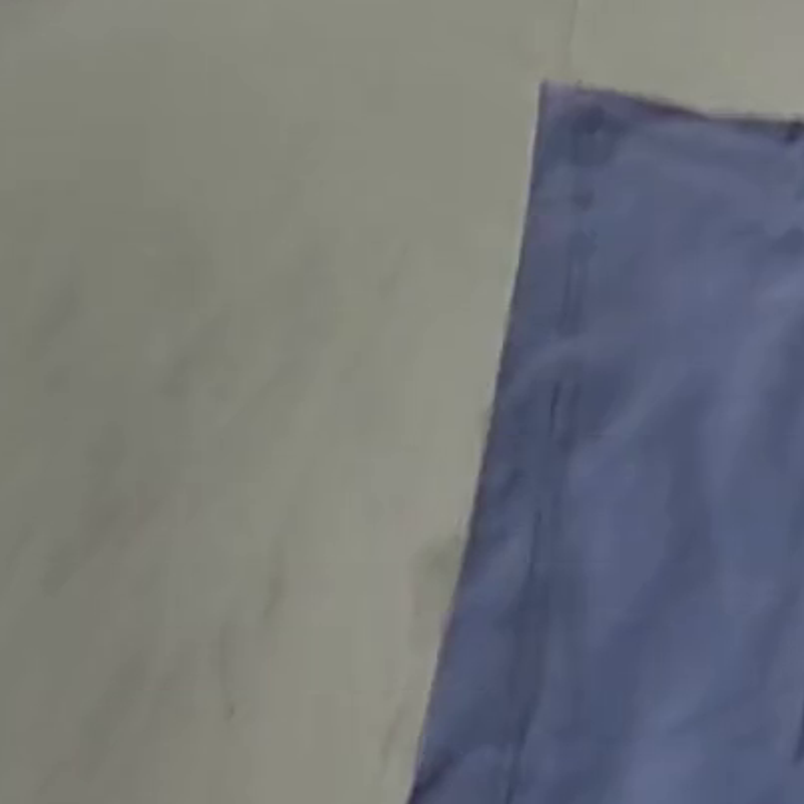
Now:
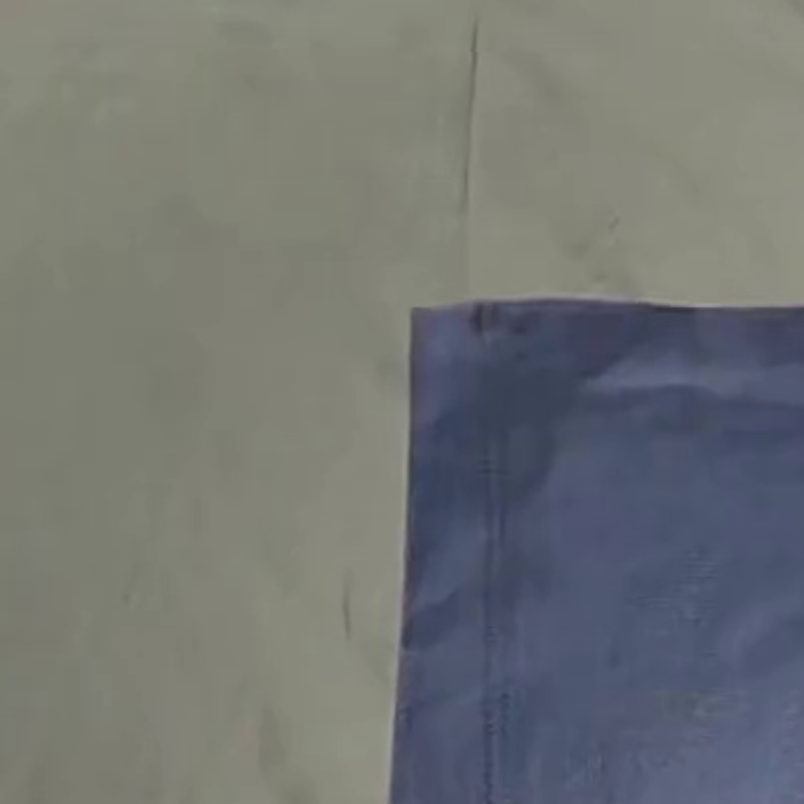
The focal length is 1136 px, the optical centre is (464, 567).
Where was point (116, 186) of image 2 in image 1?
[336, 15]
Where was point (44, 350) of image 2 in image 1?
[297, 84]
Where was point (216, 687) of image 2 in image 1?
[417, 224]
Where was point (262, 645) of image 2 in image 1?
[444, 212]
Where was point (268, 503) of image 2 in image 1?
[447, 161]
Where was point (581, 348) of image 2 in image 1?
[637, 118]
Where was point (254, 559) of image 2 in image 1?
[439, 180]
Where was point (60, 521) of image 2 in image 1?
[317, 154]
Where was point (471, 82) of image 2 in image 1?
out of view
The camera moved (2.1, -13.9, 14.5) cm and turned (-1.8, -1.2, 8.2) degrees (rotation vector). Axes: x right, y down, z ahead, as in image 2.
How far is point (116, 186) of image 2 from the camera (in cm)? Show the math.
In image 1: (336, 15)
Lens distortion: too large to triangulate
Depth by eye ≈ 32.3 cm
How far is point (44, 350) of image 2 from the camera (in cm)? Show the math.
In image 1: (297, 84)
Lens distortion: too large to triangulate
Depth by eye ≈ 27.2 cm
